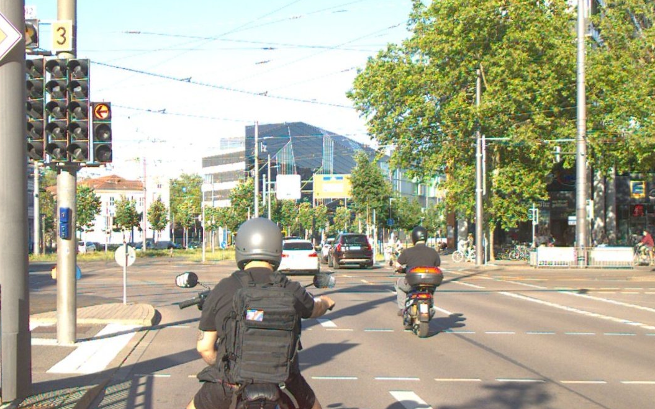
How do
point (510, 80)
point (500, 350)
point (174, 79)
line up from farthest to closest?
point (510, 80), point (174, 79), point (500, 350)

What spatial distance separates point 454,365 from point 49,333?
630cm

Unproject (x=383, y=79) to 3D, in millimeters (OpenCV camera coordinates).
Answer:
(3566, -7641, 65085)

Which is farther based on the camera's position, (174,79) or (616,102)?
(616,102)

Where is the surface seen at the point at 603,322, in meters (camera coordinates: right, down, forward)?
(5.19, 2.13, 19.34)

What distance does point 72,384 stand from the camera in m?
9.68

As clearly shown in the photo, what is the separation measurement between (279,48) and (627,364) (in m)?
15.8

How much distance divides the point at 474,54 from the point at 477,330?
47.9 m

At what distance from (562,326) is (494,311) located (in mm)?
2942

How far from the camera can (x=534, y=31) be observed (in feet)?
203

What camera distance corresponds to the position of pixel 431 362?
12.5m

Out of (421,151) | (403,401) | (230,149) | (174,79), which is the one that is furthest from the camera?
(421,151)

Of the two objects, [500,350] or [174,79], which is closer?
[500,350]

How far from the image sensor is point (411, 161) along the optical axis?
227 feet

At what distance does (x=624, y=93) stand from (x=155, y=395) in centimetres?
5870

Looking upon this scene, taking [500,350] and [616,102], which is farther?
[616,102]

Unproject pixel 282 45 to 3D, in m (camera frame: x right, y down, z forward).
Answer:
(-1.04, -3.46, 23.00)

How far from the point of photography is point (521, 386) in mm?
10603

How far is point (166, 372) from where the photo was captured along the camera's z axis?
1124 cm

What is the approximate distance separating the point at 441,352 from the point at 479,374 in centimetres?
217

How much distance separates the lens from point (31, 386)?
8.57m

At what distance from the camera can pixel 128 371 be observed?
36.2 ft

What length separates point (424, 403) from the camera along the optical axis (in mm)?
9412
